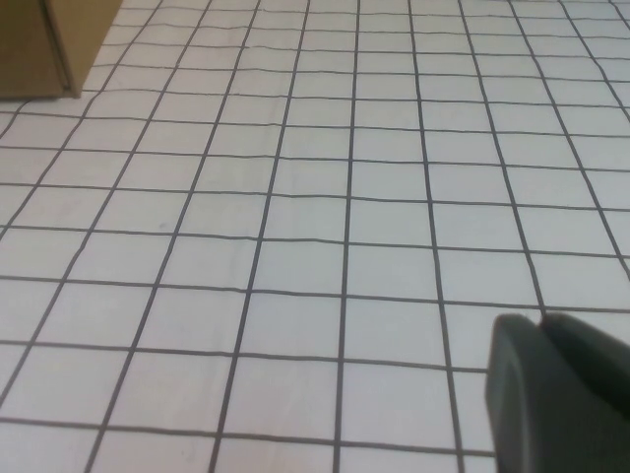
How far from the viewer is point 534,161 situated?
374mm

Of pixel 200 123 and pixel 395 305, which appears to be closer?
pixel 395 305

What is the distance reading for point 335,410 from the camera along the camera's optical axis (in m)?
0.246

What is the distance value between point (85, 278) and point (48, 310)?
2.4 centimetres

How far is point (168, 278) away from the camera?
0.304m

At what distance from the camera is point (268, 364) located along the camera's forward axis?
264mm

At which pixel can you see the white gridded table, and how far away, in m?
(295, 196), 0.352 m

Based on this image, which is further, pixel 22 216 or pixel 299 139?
pixel 299 139

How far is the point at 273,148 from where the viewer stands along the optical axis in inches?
15.33

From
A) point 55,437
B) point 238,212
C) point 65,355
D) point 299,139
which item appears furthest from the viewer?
point 299,139

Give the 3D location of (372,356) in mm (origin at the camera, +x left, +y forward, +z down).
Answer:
(-29, 266, 50)

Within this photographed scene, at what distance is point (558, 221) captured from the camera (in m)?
0.332

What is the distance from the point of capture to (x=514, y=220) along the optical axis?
33.3cm

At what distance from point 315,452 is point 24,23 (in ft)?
1.110

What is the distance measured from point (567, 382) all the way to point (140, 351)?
8.58 inches

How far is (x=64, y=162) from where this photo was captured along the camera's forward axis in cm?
38.1

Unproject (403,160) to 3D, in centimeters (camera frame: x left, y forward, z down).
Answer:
(-6.1, 37.8, -5.3)

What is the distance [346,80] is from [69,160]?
8.21 inches
